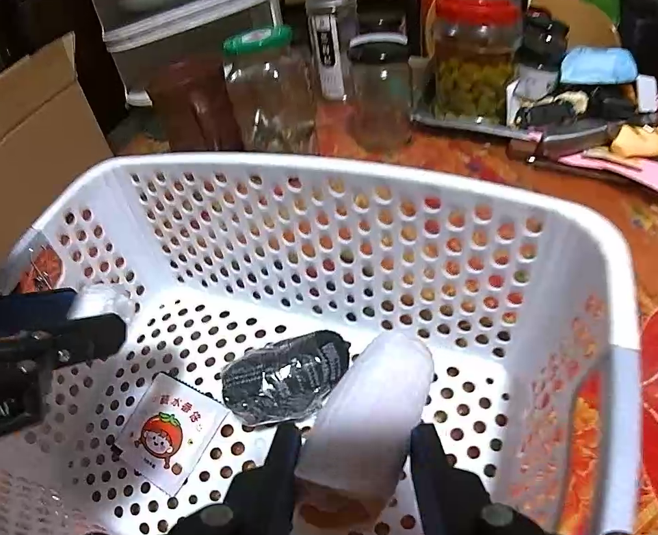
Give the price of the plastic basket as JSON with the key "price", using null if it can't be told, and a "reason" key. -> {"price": null, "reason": "The photo doesn't show what the basket cost, so I can't tell."}
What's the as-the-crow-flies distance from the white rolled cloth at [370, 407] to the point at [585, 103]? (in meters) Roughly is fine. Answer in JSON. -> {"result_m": 0.42}
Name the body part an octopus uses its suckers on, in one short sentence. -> An octopus has its suckers on its arms.
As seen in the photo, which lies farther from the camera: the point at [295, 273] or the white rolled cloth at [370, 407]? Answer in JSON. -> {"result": "point at [295, 273]"}
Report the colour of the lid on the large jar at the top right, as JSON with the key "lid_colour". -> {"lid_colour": "red"}
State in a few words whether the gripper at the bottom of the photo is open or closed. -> Partly open, around a white object
